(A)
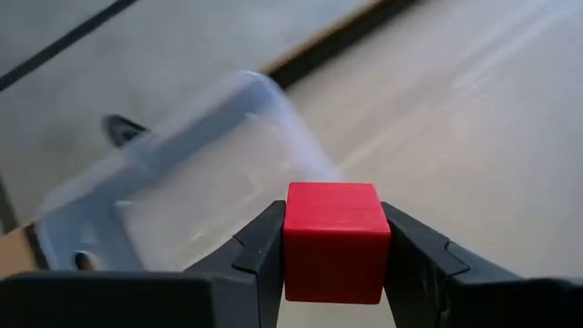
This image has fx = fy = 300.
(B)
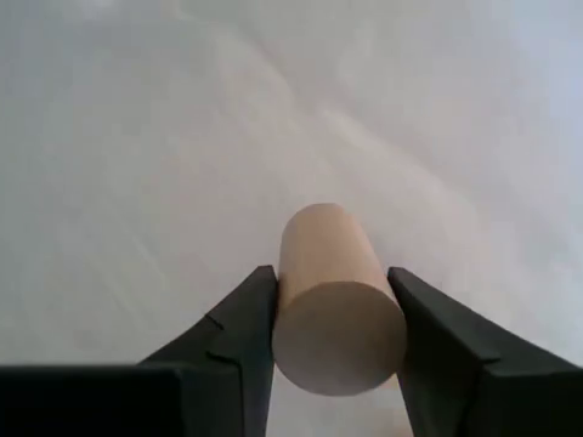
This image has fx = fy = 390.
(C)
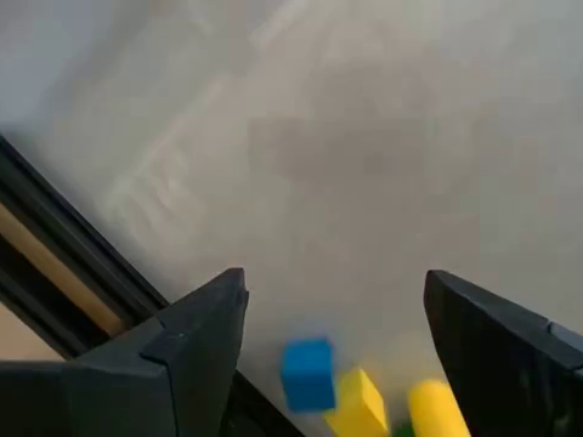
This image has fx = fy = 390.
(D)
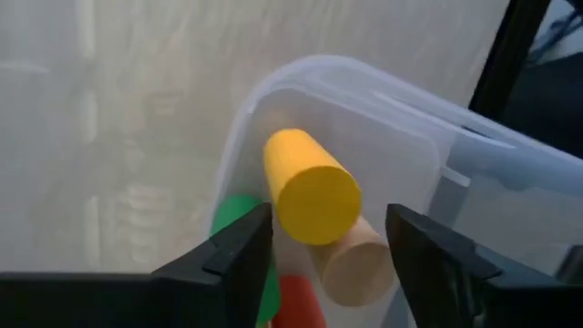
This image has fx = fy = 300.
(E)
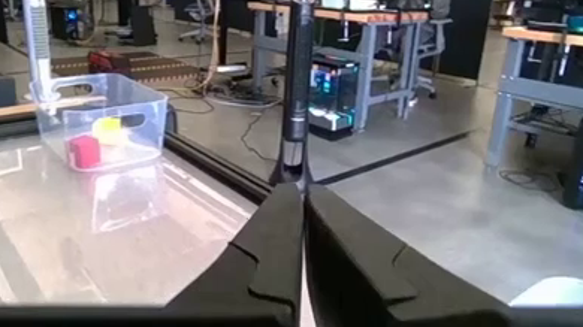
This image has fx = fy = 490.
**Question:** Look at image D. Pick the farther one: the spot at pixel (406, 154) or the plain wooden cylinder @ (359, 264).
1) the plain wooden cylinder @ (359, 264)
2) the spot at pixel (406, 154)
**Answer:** 2

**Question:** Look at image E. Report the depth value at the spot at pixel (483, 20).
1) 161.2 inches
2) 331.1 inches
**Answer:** 1

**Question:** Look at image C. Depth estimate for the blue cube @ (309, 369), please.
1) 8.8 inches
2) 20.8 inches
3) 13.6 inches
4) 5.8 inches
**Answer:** 1

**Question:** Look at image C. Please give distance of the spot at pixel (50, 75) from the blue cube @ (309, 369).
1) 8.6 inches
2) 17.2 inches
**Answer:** 1

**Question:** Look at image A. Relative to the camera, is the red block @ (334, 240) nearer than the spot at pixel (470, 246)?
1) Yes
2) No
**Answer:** 1

